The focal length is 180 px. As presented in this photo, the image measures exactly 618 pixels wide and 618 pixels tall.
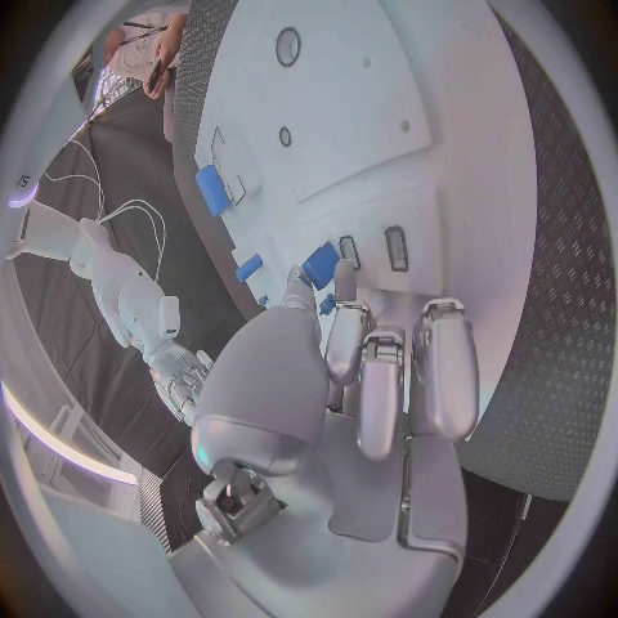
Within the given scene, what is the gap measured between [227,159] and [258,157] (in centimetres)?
3.7

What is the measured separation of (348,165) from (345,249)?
4.8 cm

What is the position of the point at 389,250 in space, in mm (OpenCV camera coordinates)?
(47, -30, 98)

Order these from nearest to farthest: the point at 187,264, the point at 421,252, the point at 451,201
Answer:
the point at 451,201, the point at 421,252, the point at 187,264

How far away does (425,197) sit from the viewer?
6.7 centimetres

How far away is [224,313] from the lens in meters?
1.085

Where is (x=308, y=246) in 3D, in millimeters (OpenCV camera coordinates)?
(-3, -48, 157)

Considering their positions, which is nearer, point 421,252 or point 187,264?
point 421,252

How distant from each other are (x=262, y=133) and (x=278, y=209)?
2.38 inches

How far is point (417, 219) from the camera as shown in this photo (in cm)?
7.6

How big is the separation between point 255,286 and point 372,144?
272 millimetres

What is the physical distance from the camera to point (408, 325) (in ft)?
0.417

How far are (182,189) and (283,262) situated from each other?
1.655 feet

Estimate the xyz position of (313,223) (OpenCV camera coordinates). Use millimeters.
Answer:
(2, -57, 135)

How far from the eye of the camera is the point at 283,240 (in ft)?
0.601

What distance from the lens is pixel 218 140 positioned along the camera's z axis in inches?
5.14

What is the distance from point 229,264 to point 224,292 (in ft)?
2.321

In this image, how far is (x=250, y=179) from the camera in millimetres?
147

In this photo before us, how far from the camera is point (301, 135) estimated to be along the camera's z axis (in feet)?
0.301

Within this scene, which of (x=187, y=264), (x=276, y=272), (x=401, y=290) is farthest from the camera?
(x=187, y=264)

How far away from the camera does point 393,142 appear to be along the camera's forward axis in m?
0.062

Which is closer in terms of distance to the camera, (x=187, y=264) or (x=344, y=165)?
(x=344, y=165)

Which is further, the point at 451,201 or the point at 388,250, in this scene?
the point at 388,250
